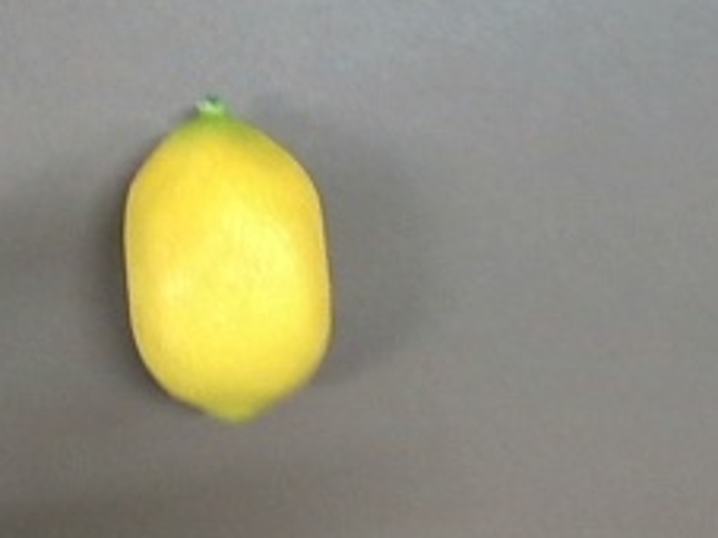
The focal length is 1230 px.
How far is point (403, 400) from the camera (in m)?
0.401
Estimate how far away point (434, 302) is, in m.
0.395
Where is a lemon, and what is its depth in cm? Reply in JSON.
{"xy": [226, 232], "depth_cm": 33.1}
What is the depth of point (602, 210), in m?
0.392
